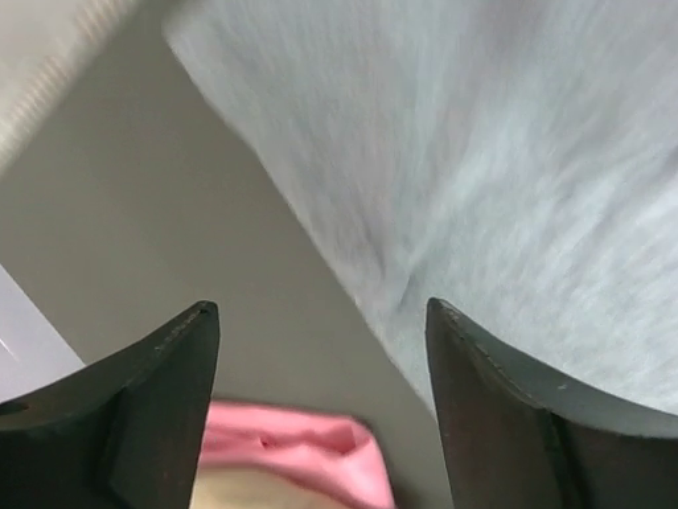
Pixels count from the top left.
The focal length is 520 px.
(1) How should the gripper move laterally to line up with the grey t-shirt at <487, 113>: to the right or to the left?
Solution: right
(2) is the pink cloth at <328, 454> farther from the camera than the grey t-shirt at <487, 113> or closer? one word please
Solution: farther
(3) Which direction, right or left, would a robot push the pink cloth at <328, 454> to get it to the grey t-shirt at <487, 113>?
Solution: right
